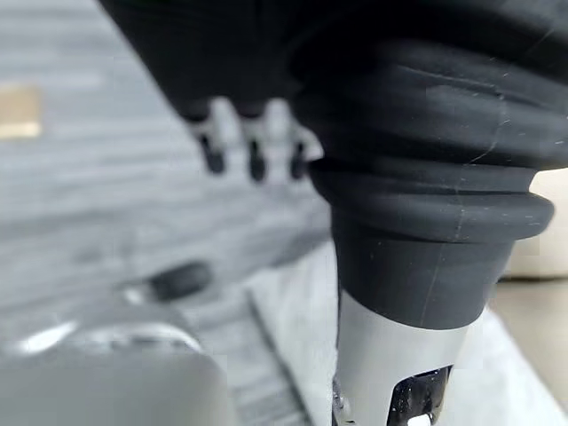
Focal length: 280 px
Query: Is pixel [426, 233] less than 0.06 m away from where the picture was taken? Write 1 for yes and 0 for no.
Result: 0
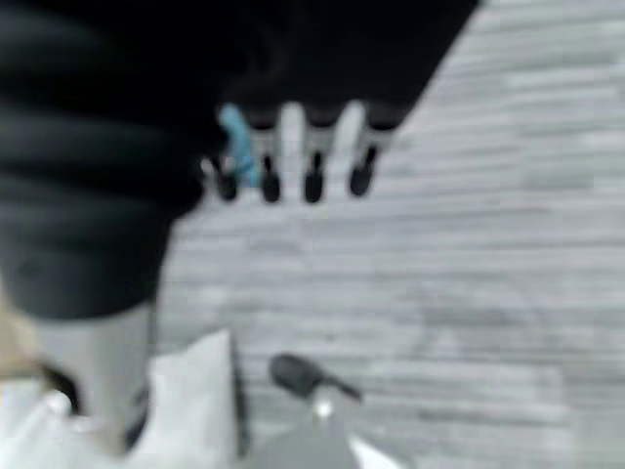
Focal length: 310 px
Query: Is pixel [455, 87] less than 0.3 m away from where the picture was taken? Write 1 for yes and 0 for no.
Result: 0
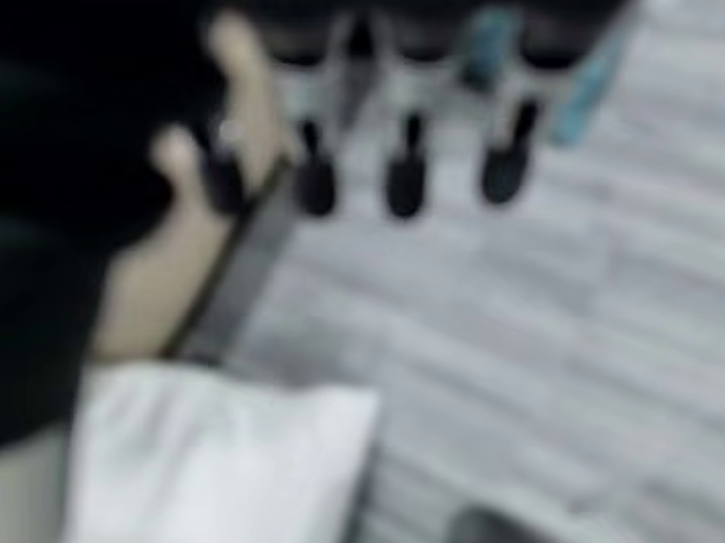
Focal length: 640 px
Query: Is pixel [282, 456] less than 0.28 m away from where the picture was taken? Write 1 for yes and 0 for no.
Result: 0
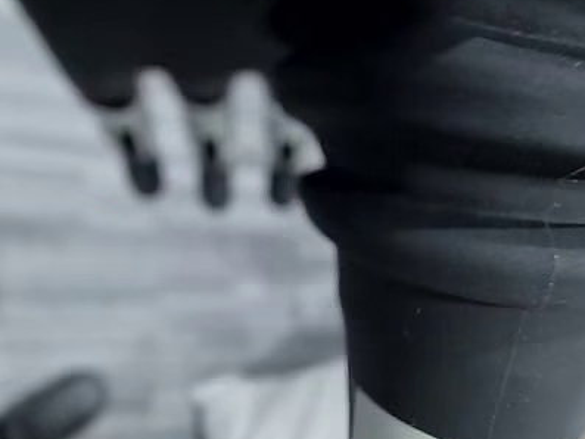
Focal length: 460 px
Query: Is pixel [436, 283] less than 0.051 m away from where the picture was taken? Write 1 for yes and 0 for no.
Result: 0
